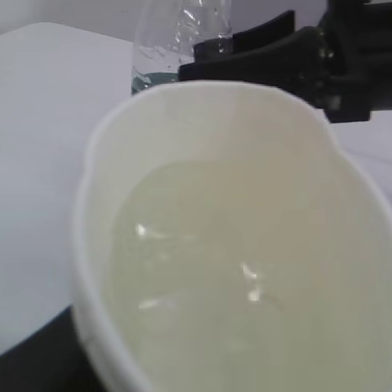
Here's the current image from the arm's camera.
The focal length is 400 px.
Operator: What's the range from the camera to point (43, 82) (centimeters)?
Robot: I'd estimate 39.2 cm.
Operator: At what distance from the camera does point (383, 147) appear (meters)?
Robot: Point (383, 147) sits about 0.386 m away.
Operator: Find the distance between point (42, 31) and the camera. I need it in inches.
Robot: Point (42, 31) sits about 20.0 in away.
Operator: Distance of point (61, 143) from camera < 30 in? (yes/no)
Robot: Yes
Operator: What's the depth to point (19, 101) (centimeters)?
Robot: The depth is 35.7 cm.
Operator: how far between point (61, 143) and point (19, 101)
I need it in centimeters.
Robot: The distance is about 8.0 cm.
